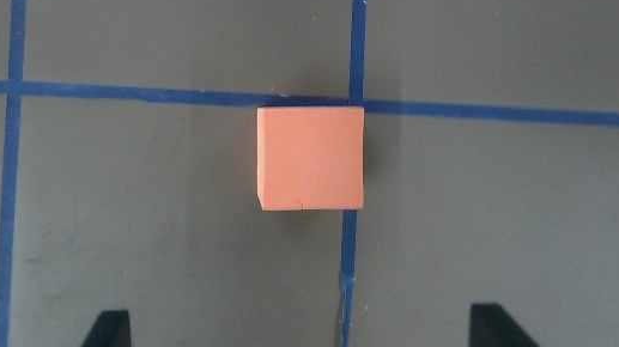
<question>lateral delta fingertips to the orange block
Reply in plain English.</question>
<answer>Approximately 0.7 inches to the right.</answer>
<question>What depth does the camera see the orange block at? Reply in plain English.</question>
<answer>About 12.9 inches from the camera.</answer>
<question>Based on the wrist camera, what up or down move of the end effector aligns it with the orange block? Reply in plain English.</question>
<answer>Approximately 1.0 inches up.</answer>
